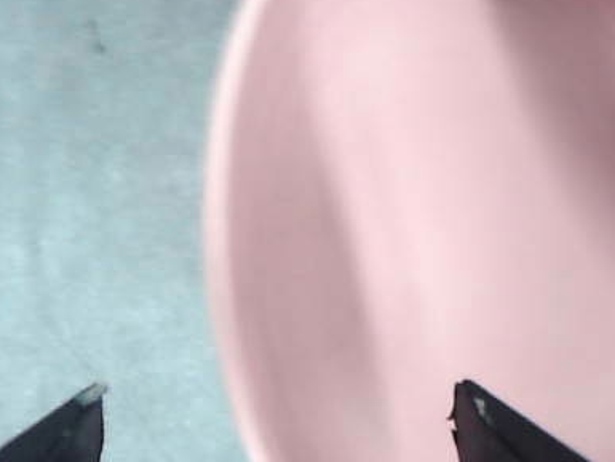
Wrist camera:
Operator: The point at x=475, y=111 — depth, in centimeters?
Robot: The point at x=475, y=111 sits about 23.8 centimeters away.
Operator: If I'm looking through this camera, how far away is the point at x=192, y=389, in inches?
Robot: The camera is 12.8 inches from the point at x=192, y=389.
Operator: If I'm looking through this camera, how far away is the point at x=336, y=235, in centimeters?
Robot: It's about 22.8 centimeters away.
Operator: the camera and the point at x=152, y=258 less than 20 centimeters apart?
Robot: no
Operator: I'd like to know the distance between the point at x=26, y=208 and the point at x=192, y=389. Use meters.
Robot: Around 0.122 meters.
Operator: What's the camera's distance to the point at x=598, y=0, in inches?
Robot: It's about 9.2 inches away.
